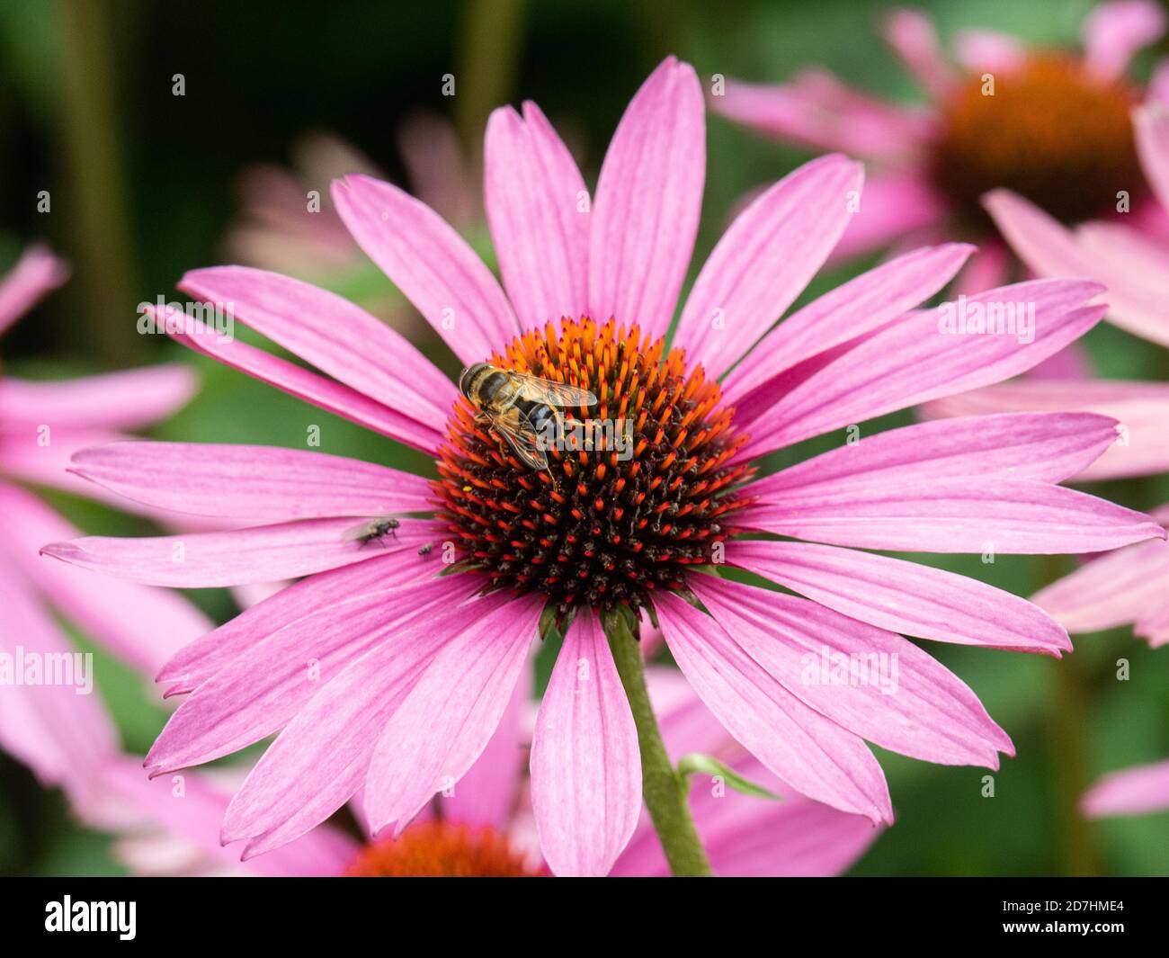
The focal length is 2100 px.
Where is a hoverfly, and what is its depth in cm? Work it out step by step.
Position in the image: (521, 407)
Edges: (459, 378), (562, 427)
Span in pixels = sqrt((562 - 459)**2 + (427 - 378)**2) = 114 px
Actual span ~ 1.2 cm
Depth = focal length * actual span / span in pixels = 2100 * 1.2 / 114 = 22.1 cm
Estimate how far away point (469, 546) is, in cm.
21.2
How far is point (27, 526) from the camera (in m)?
0.279
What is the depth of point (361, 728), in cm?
18.7
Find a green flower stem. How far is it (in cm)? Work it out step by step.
Position in the image: (655, 762)
Edges: (611, 614), (691, 876)
Span in pixels = sqrt((691 - 611)**2 + (876 - 614)**2) = 274 px
Actual span ~ 2.5 cm
Depth = focal length * actual span / span in pixels = 2100 * 2.5 / 274 = 19.2 cm
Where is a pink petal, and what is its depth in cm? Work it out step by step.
Position in the image: (953, 520)
Edges: (739, 513), (1164, 530)
Span in pixels = sqrt((1164 - 739)**2 + (530 - 513)**2) = 425 px
Actual span ~ 3.9 cm
Depth = focal length * actual span / span in pixels = 2100 * 3.9 / 425 = 19.3 cm
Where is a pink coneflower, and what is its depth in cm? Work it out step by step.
Position in the image: (611, 516)
Edges: (46, 549), (1102, 417)
Span in pixels = sqrt((1102 - 46)**2 + (549 - 417)**2) = 1064 px
Actual span ~ 10.4 cm
Depth = focal length * actual span / span in pixels = 2100 * 10.4 / 1064 = 20.5 cm
